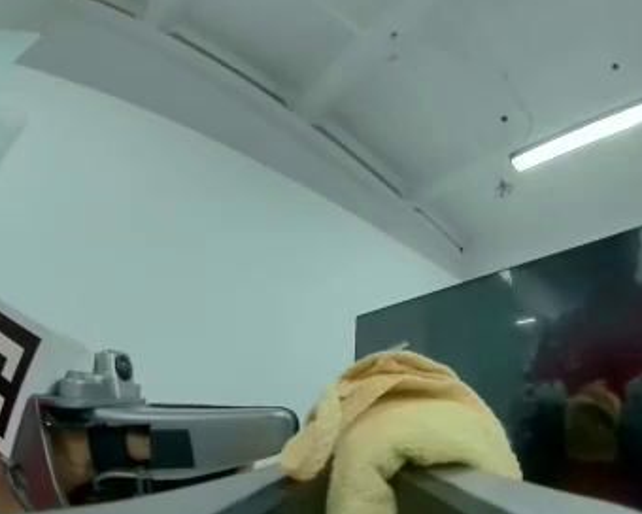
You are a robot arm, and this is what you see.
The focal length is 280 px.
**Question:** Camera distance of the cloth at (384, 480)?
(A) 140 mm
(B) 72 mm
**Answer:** B

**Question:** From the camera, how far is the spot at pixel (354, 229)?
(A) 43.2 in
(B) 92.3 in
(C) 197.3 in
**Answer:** B

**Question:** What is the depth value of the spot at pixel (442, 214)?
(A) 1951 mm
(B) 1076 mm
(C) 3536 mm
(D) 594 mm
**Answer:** C

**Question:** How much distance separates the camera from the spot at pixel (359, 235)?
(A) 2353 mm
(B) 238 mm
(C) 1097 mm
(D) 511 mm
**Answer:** A

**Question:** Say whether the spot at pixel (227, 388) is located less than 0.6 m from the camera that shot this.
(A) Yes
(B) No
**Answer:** B

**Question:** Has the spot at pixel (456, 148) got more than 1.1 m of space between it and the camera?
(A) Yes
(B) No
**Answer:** A

